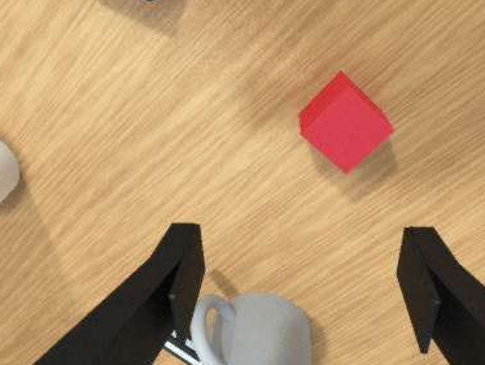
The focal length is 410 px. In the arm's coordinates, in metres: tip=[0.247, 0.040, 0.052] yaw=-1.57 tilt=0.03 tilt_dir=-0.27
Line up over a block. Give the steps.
Block: at (344, 124)
Where the gripper would land: (295, 112)
Gap right in the picture: about 0.026 m
Gap up in the picture: about 0.005 m (measured parallel to the ground, though from here the point appears below the landing spot)
Picture right, in the arm's axes = (cos(yaw), sin(yaw)) = (cos(-1.57), sin(-1.57)) = (0.001, -1.000)
Picture up, in the arm's axes = (-sin(yaw), cos(yaw)) = (1.000, 0.001)
Move = gap right * picture right + gap up * picture up = 0.026 * (0.001, -1.000) + 0.005 * (1.000, 0.001) = (0.005, -0.026) m
Target = tip + move = (0.247, 0.040) + (0.005, -0.026) = (0.252, 0.014) m
Distance to move = sqrt(0.005^2 + (-0.026)^2) = 0.026 m
Lined up to begin with (within 0.02 m)? 0.026 >= 0.02, so no
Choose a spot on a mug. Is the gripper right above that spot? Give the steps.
Mug: at (253, 360)
Where the gripper would land: (295, 112)
Gap right in the picture: about -0.025 m
Gap up in the picture: about -0.147 m
Picture right, in the arm's axes = (cos(yaw), sin(yaw)) = (cos(-1.57), sin(-1.57)) = (0.001, -1.000)
Picture up, in the arm's axes = (-sin(yaw), cos(yaw)) = (1.000, 0.001)
Move = gap right * picture right + gap up * picture up = -0.025 * (0.001, -1.000) + (-0.147) * (1.000, 0.001) = (-0.147, 0.025) m
Target = tip + move = (0.247, 0.040) + (-0.147, 0.025) = (0.100, 0.065) m
Distance to move = sqrt((-0.147)^2 + 0.025^2) = 0.149 m
Lined up (within 0.02 m)? 0.149 >= 0.02, so no
